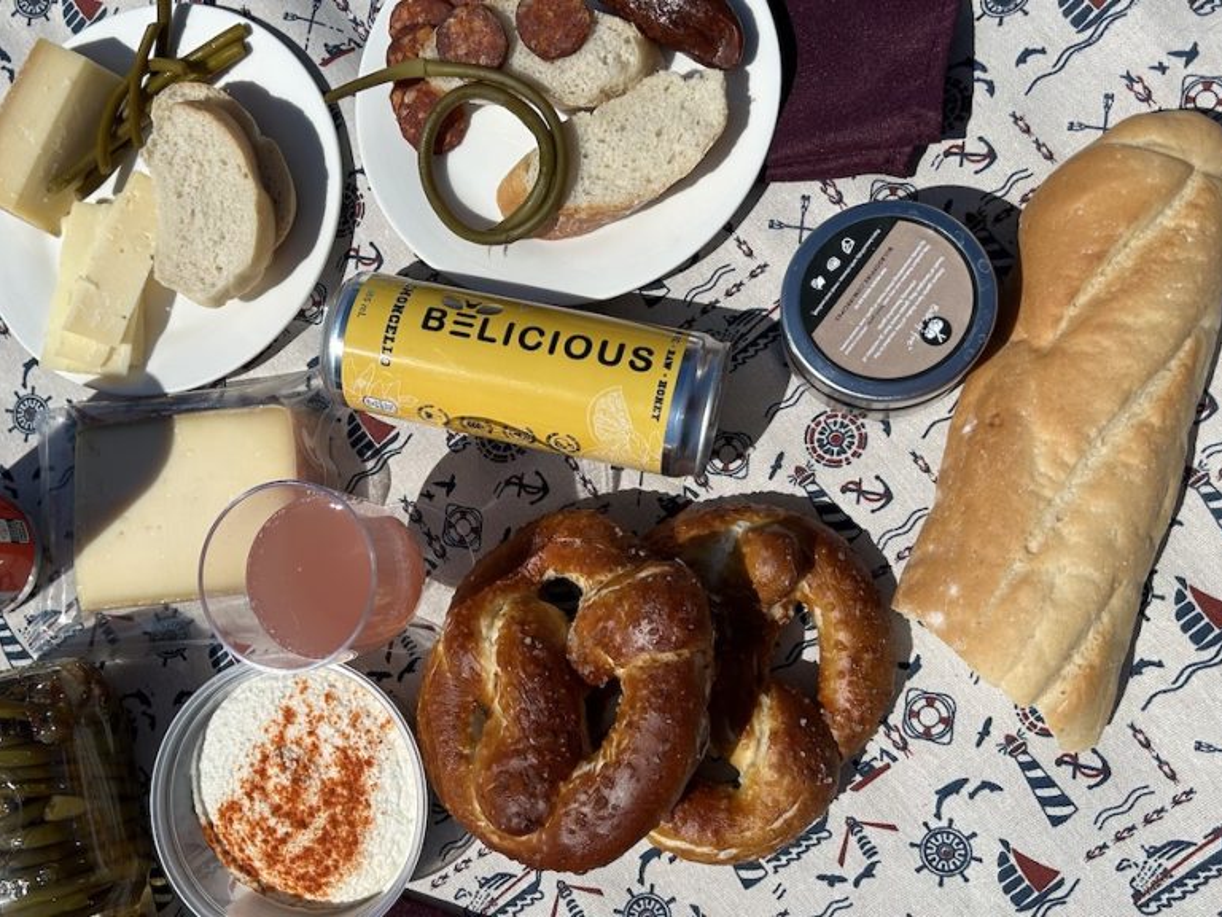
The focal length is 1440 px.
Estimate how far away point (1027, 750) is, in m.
0.567
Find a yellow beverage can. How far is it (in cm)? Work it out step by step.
Pixel: (527, 373)
Endpoints: (325, 330), (715, 411)
Size in the image = sqrt((715 - 325)**2 + (411 - 330)**2) = 398 px
True size ~ 15.0 cm
Distance from the camera = focal length * true size / size in the image = 1440 * 15.0 / 398 = 54.3 cm
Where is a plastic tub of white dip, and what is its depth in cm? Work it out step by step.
Pixel: (288, 796)
Endpoints: (148, 803), (425, 790)
Size in the image = sqrt((425 - 148)**2 + (803 - 790)**2) = 277 px
True size ~ 11.2 cm
Distance from the camera = focal length * true size / size in the image = 1440 * 11.2 / 277 = 58.2 cm
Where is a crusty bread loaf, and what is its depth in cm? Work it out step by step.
Pixel: (1081, 419)
Endpoints: (1007, 694), (1168, 112)
Size in the image = sqrt((1168 - 1007)**2 + (694 - 112)**2) = 604 px
True size ~ 22.3 cm
Distance from the camera = focal length * true size / size in the image = 1440 * 22.3 / 604 = 53.2 cm
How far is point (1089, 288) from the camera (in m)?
0.534
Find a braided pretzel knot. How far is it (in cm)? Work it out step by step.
Pixel: (548, 688)
Endpoints: (529, 863), (607, 521)
Size in the image = sqrt((607 - 529)**2 + (863 - 521)**2) = 351 px
True size ~ 12.5 cm
Distance from the camera = focal length * true size / size in the image = 1440 * 12.5 / 351 = 51.3 cm
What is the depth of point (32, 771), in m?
0.562
